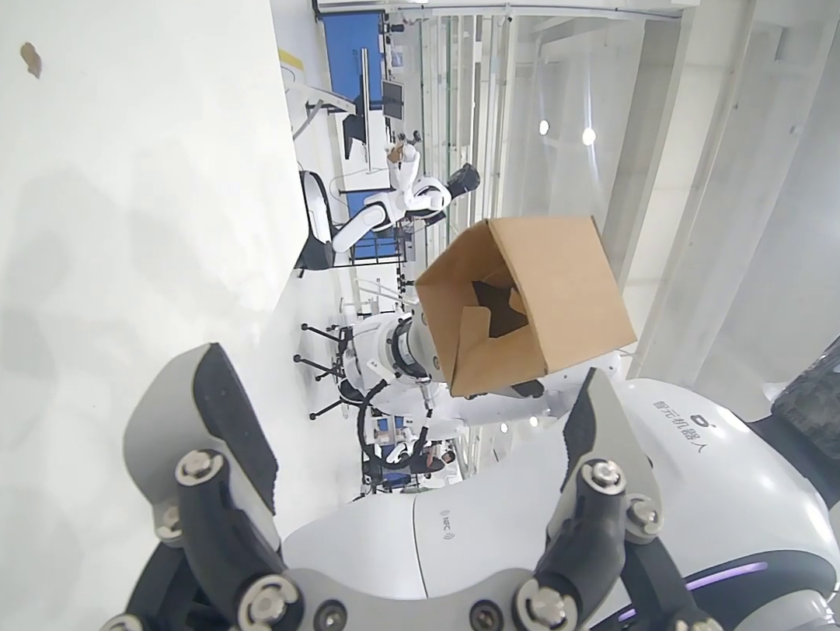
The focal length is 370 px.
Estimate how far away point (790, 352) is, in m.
3.644
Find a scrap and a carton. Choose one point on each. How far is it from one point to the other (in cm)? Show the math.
Scrap: at (29, 59), depth ≈ 13.8 cm
Carton: at (563, 289), depth ≈ 18.7 cm
Offset in the image plane ≈ 25.5 cm
Depth offset = 18.7 - 13.8 = 4.9 cm
Straight-line distance = √(offset in the image plane² + depth offset²) = √(25.5² + 4.9²) = 26.0 cm
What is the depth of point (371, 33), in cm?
417.1
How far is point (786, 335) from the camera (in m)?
3.653
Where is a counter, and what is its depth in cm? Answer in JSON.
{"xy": [99, 178], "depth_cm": 18.0}
